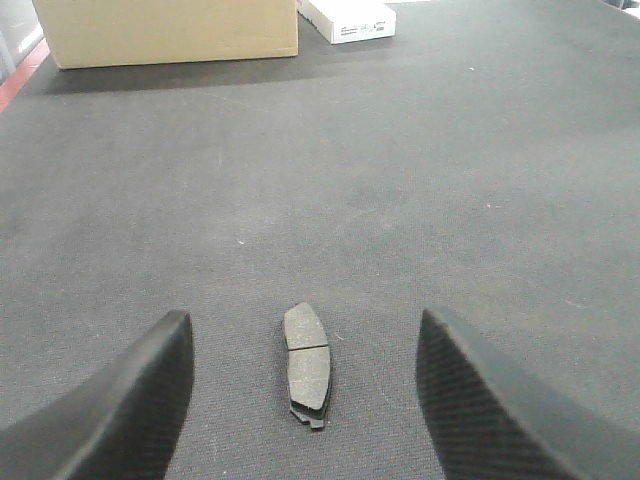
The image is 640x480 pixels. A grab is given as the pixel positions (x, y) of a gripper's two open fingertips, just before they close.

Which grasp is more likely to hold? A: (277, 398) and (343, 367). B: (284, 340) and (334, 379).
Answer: A

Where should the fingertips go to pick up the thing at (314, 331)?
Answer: [[274, 363], [342, 355]]

